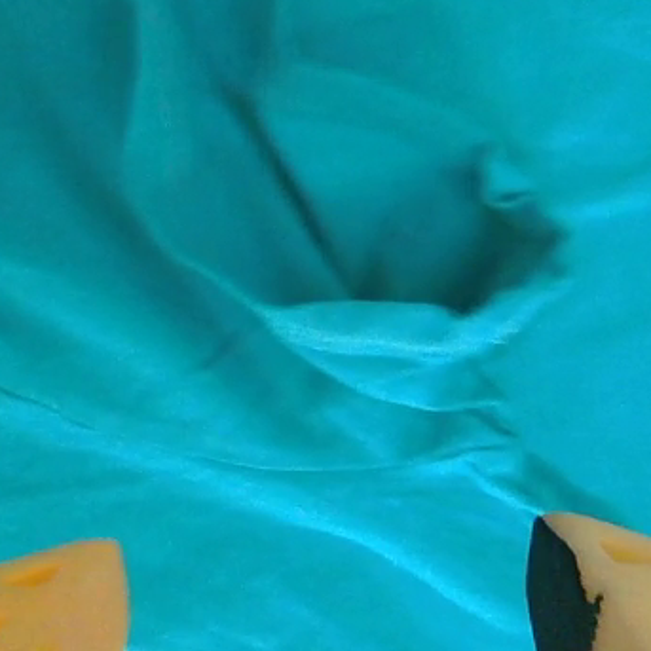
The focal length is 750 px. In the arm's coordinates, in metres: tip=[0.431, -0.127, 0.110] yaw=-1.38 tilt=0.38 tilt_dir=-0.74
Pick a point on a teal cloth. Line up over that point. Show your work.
Teal cloth: at (314, 204)
Spot straight below the gripper: (213, 349)
Offset right in the picture ≈ 0.026 m
Offset up in the picture ≈ 0.034 m
Picture right, in the arm's axes = (cos(yaw), sin(yaw)) = (cos(-1.38), sin(-1.38)) = (0.190, -0.982)
Picture up, in the arm's axes = (-sin(yaw), cos(yaw)) = (0.982, 0.190)
Move = offset right * picture right + offset up * picture up = 0.026 * (0.190, -0.982) + 0.034 * (0.982, 0.190) = (0.038, -0.019) m
Target = tip + move = (0.431, -0.127) + (0.038, -0.019) = (0.469, -0.146) m
Distance to move = sqrt(0.038^2 + (-0.019)^2) = 0.042 m
Lined up before moving (within 0.02 m)? 0.042 >= 0.02, so no
